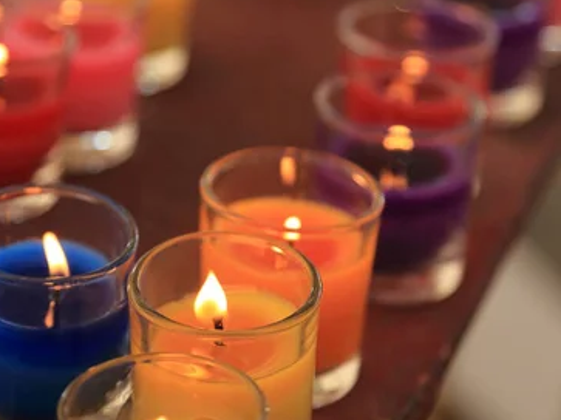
[INFO] d(the glass votive holder @ (x=36, y=308), the magenta candle @ (x=88, y=56)): 19 cm
[INFO] more remote of the glass votive holder @ (x=36, y=308) and the magenta candle @ (x=88, y=56): the magenta candle
[INFO] the candle @ (x=238, y=328) camera depth: 65 cm
